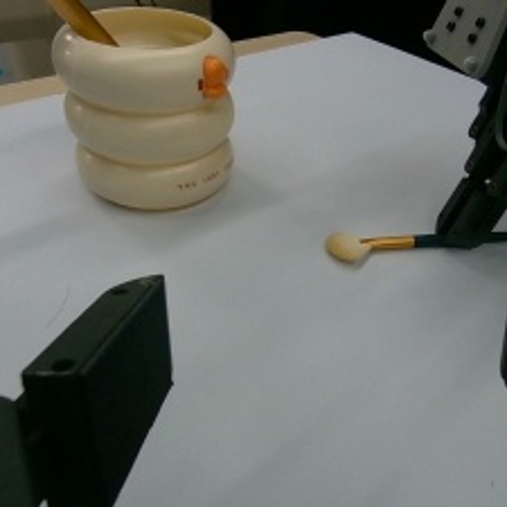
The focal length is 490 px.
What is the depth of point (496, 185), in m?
0.27
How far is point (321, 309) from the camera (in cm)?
26.4
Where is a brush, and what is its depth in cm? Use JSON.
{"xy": [79, 23], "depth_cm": 26.0}
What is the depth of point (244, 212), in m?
0.32
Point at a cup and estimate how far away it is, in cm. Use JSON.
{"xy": [149, 102], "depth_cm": 26.2}
